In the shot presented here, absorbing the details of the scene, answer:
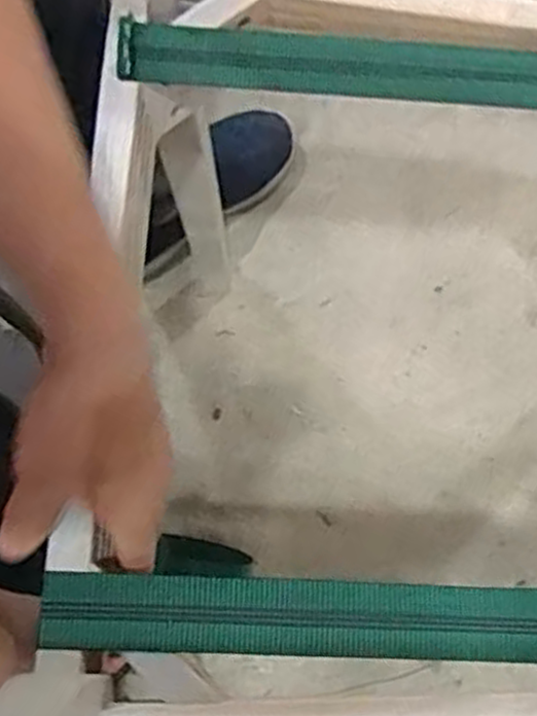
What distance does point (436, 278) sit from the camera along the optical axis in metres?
0.976

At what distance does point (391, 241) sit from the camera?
1007 mm

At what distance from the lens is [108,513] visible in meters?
0.408

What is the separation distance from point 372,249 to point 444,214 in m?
0.102

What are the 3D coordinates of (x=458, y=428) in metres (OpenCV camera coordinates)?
(0.226, 0.085, 0.890)

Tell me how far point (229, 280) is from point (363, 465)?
0.938 feet

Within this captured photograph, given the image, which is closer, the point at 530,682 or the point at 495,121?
the point at 530,682

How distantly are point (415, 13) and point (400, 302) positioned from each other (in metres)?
0.429

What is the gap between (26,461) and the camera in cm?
39.6

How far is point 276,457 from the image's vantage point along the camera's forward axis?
0.901 m

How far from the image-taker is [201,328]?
38.38 inches

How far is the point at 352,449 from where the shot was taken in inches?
35.20

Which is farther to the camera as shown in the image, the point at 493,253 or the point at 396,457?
the point at 493,253

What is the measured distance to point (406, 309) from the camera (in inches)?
37.87

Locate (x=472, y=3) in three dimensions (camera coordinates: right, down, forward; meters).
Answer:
(0.142, -0.232, 0.569)

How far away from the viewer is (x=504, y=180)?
3.335 feet

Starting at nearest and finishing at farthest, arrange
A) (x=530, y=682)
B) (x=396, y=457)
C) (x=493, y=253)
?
(x=530, y=682), (x=396, y=457), (x=493, y=253)

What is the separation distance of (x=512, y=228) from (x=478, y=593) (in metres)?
0.669

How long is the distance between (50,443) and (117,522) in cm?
5.6

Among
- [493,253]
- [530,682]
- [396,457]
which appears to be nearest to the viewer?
[530,682]

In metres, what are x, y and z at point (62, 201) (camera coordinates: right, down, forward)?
(-0.088, -0.064, 0.373)

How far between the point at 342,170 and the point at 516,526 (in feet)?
1.673

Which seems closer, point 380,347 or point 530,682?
point 530,682
